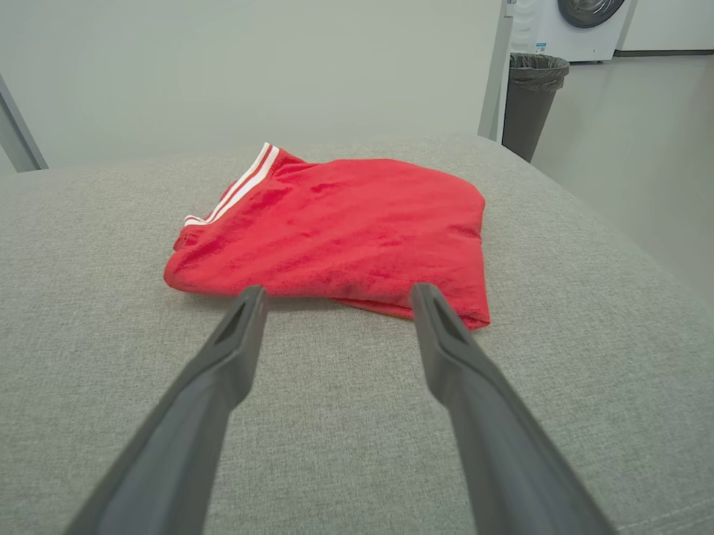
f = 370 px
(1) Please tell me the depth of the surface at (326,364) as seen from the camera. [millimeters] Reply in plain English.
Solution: Depth: 205 mm.
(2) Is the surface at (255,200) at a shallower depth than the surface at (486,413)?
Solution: no
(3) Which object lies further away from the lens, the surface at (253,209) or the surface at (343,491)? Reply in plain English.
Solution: That's the surface at (253,209).
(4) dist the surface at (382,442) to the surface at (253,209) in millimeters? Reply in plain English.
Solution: It comes to 177 mm.
